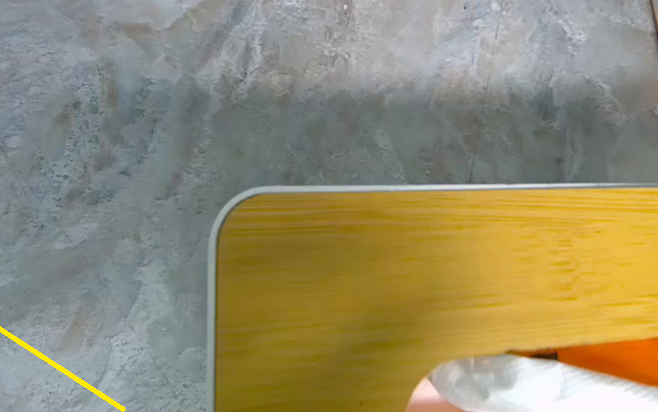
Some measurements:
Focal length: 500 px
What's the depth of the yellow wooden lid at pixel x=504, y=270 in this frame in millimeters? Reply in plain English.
155 mm, roughly.
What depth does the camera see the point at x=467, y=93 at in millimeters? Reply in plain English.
Its depth is about 252 mm.
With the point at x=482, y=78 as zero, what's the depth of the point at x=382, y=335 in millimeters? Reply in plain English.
Looks like -107 mm.
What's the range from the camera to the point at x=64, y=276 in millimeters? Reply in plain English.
About 218 mm from the camera.
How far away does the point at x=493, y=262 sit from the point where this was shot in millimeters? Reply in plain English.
The camera is 155 mm from the point at x=493, y=262.
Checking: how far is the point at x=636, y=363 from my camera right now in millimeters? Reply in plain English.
Maybe 164 mm.
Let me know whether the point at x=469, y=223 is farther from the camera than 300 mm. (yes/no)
No
